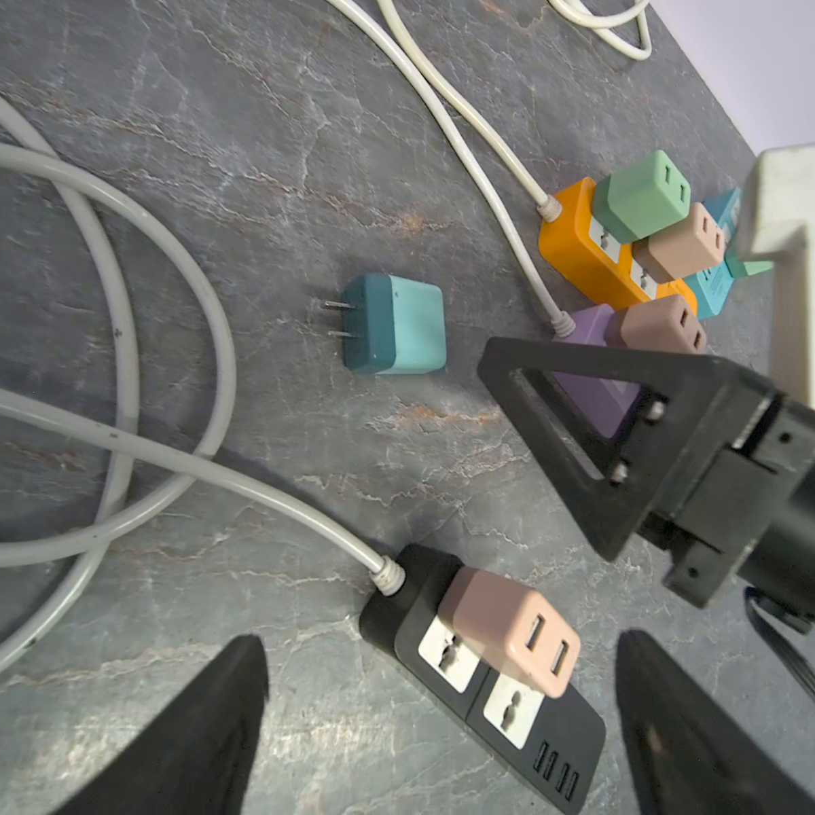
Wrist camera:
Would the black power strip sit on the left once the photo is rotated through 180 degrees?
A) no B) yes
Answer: B
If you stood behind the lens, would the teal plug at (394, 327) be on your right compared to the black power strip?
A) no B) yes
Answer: A
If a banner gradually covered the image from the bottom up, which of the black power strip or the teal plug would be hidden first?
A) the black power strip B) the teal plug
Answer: A
